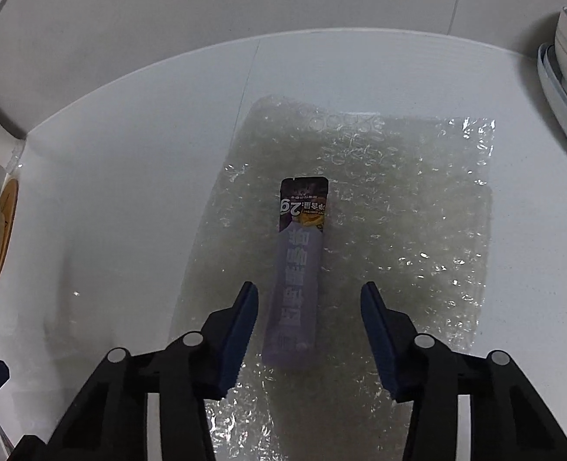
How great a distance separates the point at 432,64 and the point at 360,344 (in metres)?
0.227

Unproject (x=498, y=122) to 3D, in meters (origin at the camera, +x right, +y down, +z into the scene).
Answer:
(0.164, -0.084, 0.145)

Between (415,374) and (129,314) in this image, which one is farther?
(129,314)

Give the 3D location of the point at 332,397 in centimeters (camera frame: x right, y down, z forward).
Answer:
(2.5, 9.1, 12.4)

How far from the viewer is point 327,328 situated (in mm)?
133

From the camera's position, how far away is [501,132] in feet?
0.468

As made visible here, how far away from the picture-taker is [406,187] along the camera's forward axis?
14.5cm

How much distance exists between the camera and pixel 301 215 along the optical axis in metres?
0.140

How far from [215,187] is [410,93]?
159 mm

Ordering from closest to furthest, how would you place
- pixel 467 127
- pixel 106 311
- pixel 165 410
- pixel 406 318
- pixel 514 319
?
1. pixel 165 410
2. pixel 406 318
3. pixel 514 319
4. pixel 467 127
5. pixel 106 311

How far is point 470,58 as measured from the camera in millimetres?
166

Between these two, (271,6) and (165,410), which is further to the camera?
(271,6)

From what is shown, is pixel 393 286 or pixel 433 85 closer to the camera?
pixel 393 286

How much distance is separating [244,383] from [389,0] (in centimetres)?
31.6

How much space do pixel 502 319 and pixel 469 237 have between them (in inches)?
2.22

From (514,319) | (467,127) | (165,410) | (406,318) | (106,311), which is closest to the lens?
(165,410)

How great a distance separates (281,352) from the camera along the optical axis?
127mm

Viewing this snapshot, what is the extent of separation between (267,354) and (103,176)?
218 millimetres

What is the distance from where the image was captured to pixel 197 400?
0.057 meters

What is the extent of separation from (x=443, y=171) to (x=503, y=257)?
0.068 metres

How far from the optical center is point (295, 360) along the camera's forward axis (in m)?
0.126

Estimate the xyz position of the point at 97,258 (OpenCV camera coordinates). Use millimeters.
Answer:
(-159, 25, 186)

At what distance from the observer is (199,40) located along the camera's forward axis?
0.224m
